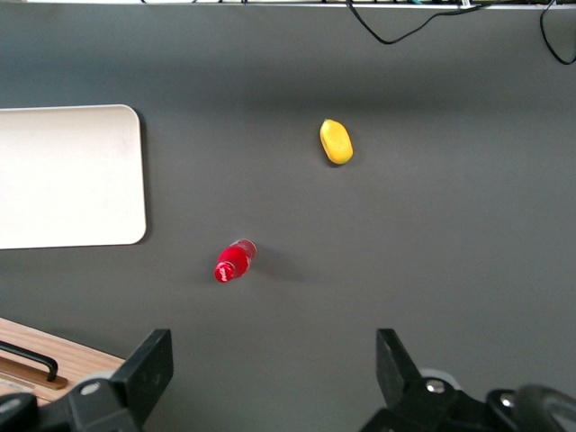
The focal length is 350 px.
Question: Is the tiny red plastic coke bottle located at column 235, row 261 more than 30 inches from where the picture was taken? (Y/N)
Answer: N

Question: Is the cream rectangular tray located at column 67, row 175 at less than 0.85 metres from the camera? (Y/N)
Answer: Y

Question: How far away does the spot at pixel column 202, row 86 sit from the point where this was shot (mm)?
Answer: 662 millimetres

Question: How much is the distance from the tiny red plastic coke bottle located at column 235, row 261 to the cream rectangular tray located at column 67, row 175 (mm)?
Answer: 396 millimetres

